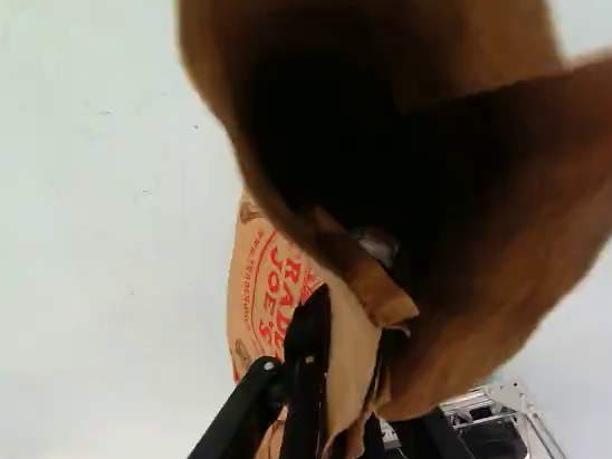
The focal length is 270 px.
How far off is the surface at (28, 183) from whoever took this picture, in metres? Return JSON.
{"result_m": 0.38}

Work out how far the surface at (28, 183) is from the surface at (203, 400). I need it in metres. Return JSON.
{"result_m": 0.45}

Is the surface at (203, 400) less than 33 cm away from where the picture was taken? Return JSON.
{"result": false}

